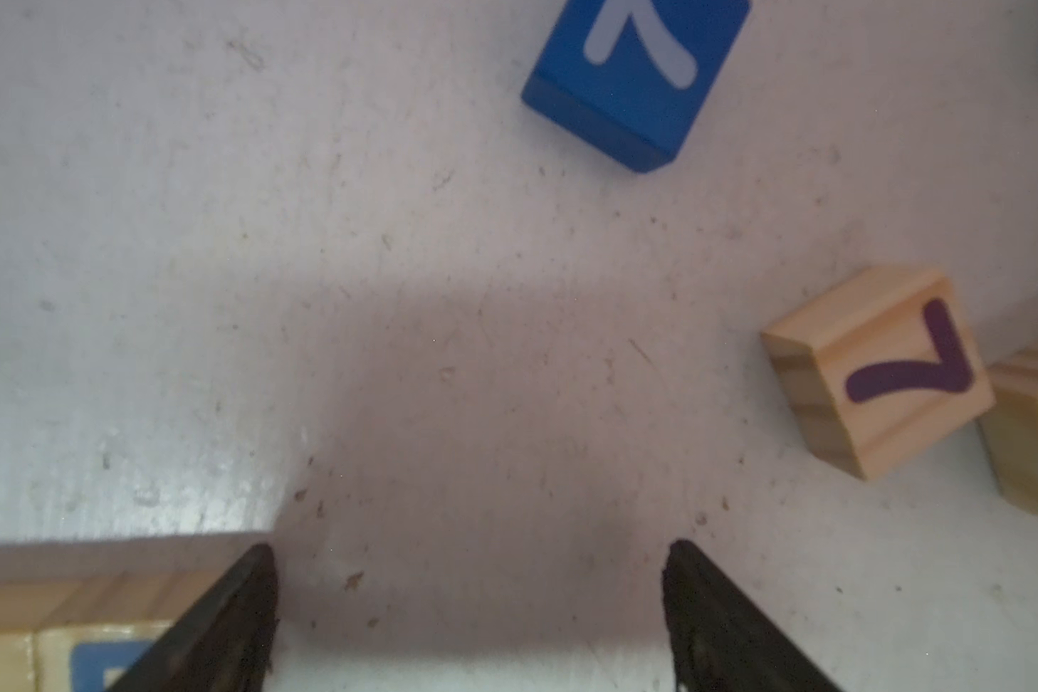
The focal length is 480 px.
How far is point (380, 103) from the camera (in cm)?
9.5
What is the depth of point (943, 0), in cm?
10.2
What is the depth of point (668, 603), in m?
0.094
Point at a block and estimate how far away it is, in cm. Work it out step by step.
Pixel: (650, 23)
Edges: (564, 8), (711, 83)
Apparent size = √((711 − 564)² + (83 − 8)²) = 165 px
Real size ≈ 2.9 cm
Distance from the camera = focal length × real size ÷ apparent size = 480 × 2.9 ÷ 165 = 8.4 cm
